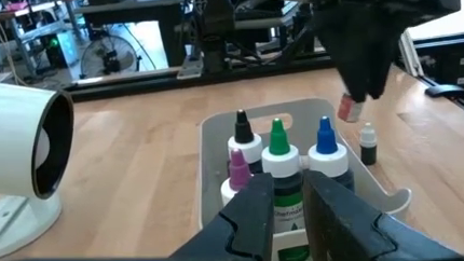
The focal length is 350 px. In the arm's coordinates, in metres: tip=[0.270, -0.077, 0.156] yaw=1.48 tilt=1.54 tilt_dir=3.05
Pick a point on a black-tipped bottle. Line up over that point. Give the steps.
Black-tipped bottle: pixel (243, 136)
Going straight down, the gripper lands: below the picture
Error right in the picture ~ -0.023 m
Error up in the picture ~ 0.154 m
Picture right, in the arm's axes = (cos(yaw), sin(yaw)) = (cos(1.48), sin(1.48)) = (0.091, 0.996)
Picture up, in the arm's axes = (-sin(yaw), cos(yaw)) = (-0.996, 0.091)
Move = error right * picture right + error up * picture up = -0.023 * (0.091, 0.996) + 0.154 * (-0.996, 0.091) = (-0.155, -0.009) m
Target = tip + move = (0.270, -0.077) + (-0.155, -0.009) = (0.115, -0.086) m
Length of the move = sqrt((-0.155)**2 + (-0.009)**2) = 0.155 m
Lined up already (within 0.02 m)? 0.155 >= 0.02, so no
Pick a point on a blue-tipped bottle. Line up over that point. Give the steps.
Blue-tipped bottle: pixel (327, 152)
Going straight down, the gripper lands: below the picture
Error right in the picture ~ 0.037 m
Error up in the picture ~ 0.125 m
Picture right, in the arm's axes = (cos(yaw), sin(yaw)) = (cos(1.48), sin(1.48)) = (0.091, 0.996)
Picture up, in the arm's axes = (-sin(yaw), cos(yaw)) = (-0.996, 0.091)
Move = error right * picture right + error up * picture up = 0.037 * (0.091, 0.996) + 0.125 * (-0.996, 0.091) = (-0.121, 0.048) m
Target = tip + move = (0.270, -0.077) + (-0.121, 0.048) = (0.149, -0.029) m
Length of the move = sqrt((-0.121)**2 + 0.048**2) = 0.130 m
Lined up already (within 0.02 m)? 0.130 >= 0.02, so no
